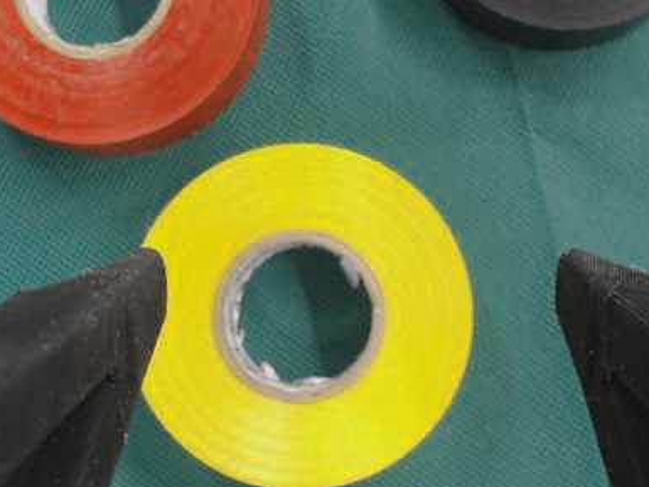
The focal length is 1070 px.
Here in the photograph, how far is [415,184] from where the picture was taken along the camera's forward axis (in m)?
0.246

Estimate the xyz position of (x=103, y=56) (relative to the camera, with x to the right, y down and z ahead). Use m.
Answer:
(-0.048, -0.041, 0.232)

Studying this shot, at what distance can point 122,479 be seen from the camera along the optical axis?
24.3 centimetres

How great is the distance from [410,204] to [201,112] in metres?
0.050

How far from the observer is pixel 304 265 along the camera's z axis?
246 mm

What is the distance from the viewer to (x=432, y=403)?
225 mm

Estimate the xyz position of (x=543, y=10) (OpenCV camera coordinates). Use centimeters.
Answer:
(4.7, -5.0, 23.0)

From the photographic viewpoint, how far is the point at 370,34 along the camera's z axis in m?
0.249

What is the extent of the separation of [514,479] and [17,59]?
0.143 meters

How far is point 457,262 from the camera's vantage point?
227 millimetres

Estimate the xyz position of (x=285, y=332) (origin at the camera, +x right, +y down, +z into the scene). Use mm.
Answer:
(-9, 20, 244)

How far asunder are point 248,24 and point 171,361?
0.074 m

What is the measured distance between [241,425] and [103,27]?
98 millimetres

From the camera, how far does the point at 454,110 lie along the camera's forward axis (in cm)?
24.7

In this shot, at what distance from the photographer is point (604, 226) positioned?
24.4cm

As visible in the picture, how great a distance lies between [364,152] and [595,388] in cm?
11.2

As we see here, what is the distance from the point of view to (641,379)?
0.126 meters

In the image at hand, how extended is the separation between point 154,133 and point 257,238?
0.032 metres
